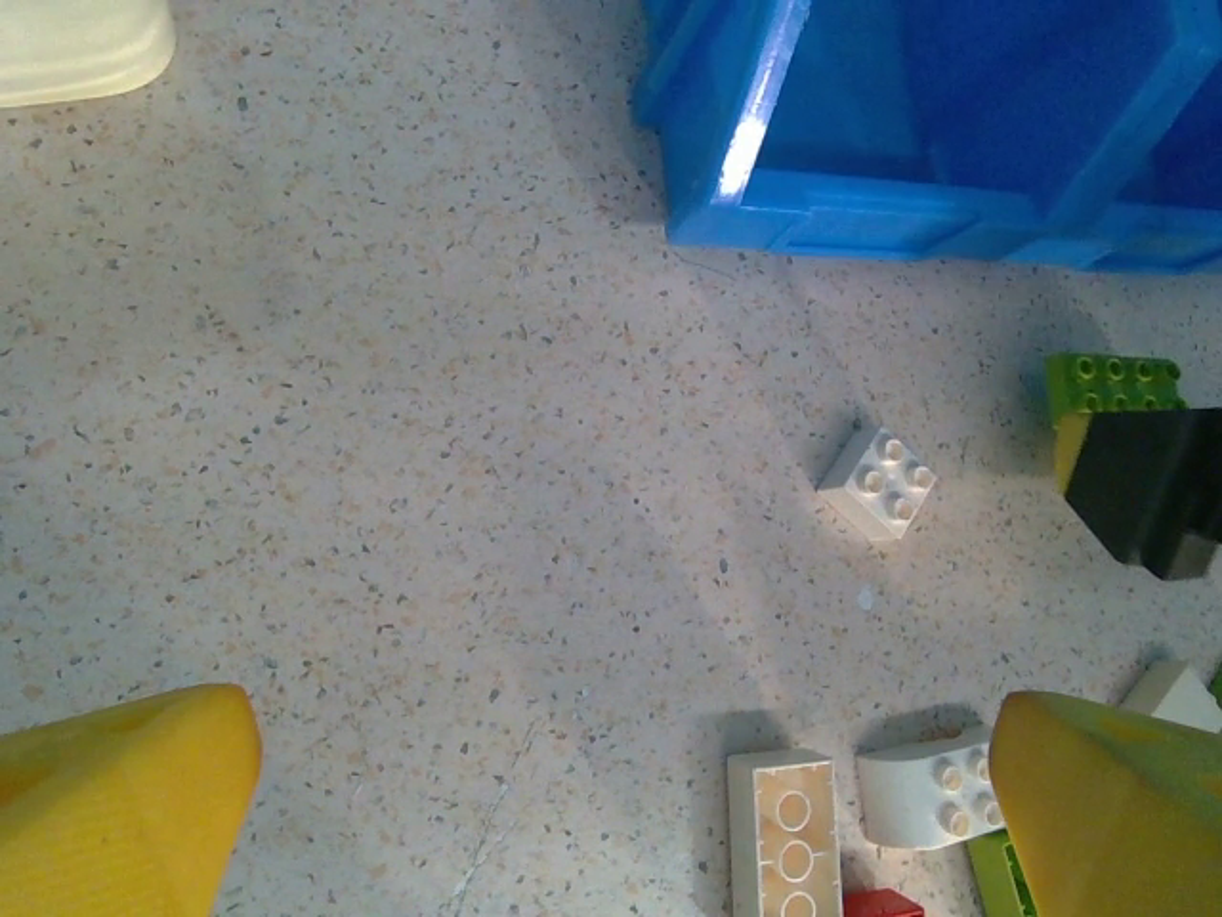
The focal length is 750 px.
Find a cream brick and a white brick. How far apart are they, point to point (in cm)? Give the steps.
Cream brick: pixel (783, 831), depth ~ 24.7 cm
White brick: pixel (879, 484), depth ~ 27.9 cm
Gap in the image plane ~ 12.3 cm
Depth gap = 27.9 - 24.7 = 3.2 cm
Straight-line distance = sqrt(gap in the image plane**2 + depth gap**2) = sqrt(12.3**2 + 3.2**2) = 12.7 cm
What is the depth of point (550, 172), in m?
0.281
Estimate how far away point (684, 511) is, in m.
0.277
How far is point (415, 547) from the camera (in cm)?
24.6
